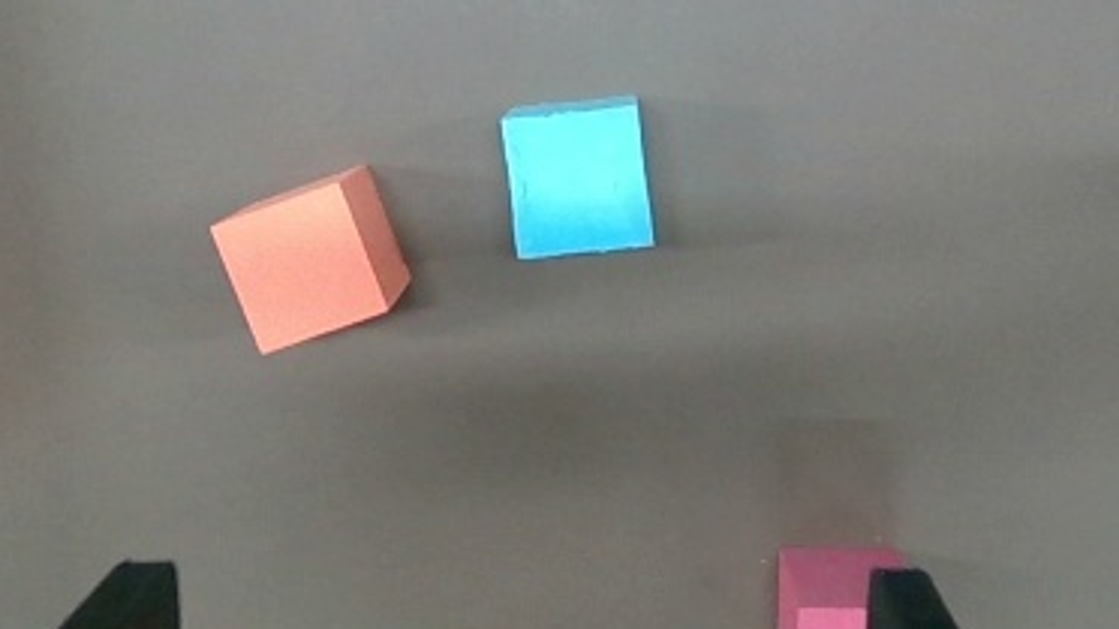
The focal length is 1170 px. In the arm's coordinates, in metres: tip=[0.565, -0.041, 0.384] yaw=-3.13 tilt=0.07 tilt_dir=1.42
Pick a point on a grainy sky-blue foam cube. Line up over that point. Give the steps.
Grainy sky-blue foam cube: at (576, 154)
Going straight down, the gripper lands at: (587, 179)
Offset right in the picture ≈ -0.005 m
Offset up in the picture ≈ 0.011 m
Picture right, in the arm's axes = (cos(yaw), sin(yaw)) = (cos(-3.13), sin(-3.13)) = (-1.000, -0.012)
Picture up, in the arm's axes = (-sin(yaw), cos(yaw)) = (0.012, -1.000)
Move = offset right × picture right + offset up × picture up = -0.005 × (-1.000, -0.012) + 0.011 × (0.012, -1.000) = (0.005, -0.011) m
Target = tip + move = (0.565, -0.041) + (0.005, -0.011) = (0.570, -0.052) m
Distance to move = √(0.005² + (-0.011)²) = 0.012 m
Lined up before moving (within 0.02 m)? 0.012 < 0.02, so yes
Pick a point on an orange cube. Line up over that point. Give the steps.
Orange cube: at (314, 260)
Going straight down, the gripper lands at: (587, 179)
Offset right in the picture ≈ -0.116 m
Offset up in the picture ≈ -0.032 m
Picture right, in the arm's axes = (cos(yaw), sin(yaw)) = (cos(-3.13), sin(-3.13)) = (-1.000, -0.012)
Picture up, in the arm's axes = (-sin(yaw), cos(yaw)) = (0.012, -1.000)
Move = offset right × picture right + offset up × picture up = -0.116 × (-1.000, -0.012) + (-0.032) × (0.012, -1.000) = (0.116, 0.033) m
Target = tip + move = (0.565, -0.041) + (0.116, 0.033) = (0.681, -0.008) m
Distance to move = √(0.116² + 0.033²) = 0.121 m
Lined up before moving (within 0.02 m)? 0.121 ≥ 0.02, so no
